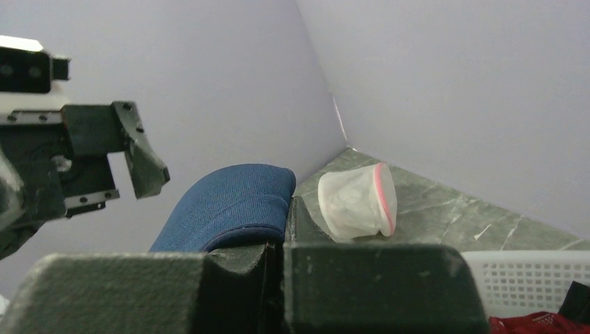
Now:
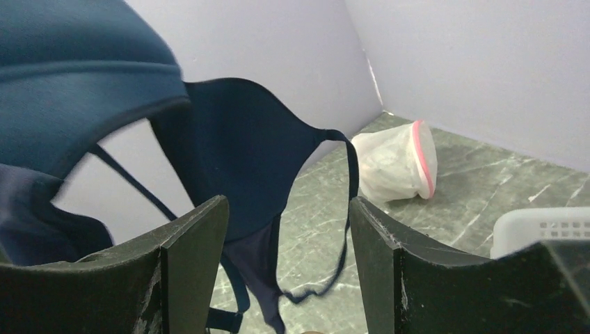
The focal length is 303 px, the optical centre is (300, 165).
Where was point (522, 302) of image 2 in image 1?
on the gripper
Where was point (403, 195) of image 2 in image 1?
[366, 233]
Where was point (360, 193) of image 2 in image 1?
[328, 230]
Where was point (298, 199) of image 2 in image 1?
hidden
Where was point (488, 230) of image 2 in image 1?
hidden
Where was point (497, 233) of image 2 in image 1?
hidden
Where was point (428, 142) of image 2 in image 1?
[388, 185]
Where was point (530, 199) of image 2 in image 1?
[476, 237]
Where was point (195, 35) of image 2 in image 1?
[170, 73]
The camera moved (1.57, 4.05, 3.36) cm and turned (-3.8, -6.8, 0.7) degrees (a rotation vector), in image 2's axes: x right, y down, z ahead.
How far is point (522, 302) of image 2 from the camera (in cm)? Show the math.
In image 1: it moves with the camera, so can't triangulate
Estimated depth ≈ 3.9 cm
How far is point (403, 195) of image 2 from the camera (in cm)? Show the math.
In image 1: (366, 233)
Lens distortion: small
With the camera's turn undone = (366, 233) rotated by (3.8, 6.8, -0.7) degrees = (404, 213)
Shift in y = 213 - 195 = 18 px
Pixels from centre = 213 - 165 = 48 px
Depth = (focal length · move down - pixels from centre · move ahead) / shift = (303 · 4.05 - 48 · 3.36) / 18 = (1227.15 - 161.28) / 18 = 1065.87 / 18 = 59.2 cm
